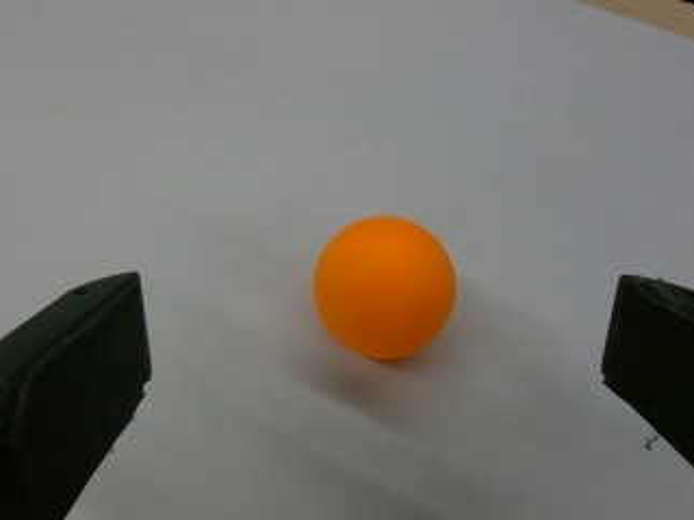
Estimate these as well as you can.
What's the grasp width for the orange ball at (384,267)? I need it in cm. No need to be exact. 4 cm
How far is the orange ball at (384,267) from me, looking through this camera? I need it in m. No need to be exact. 0.12 m
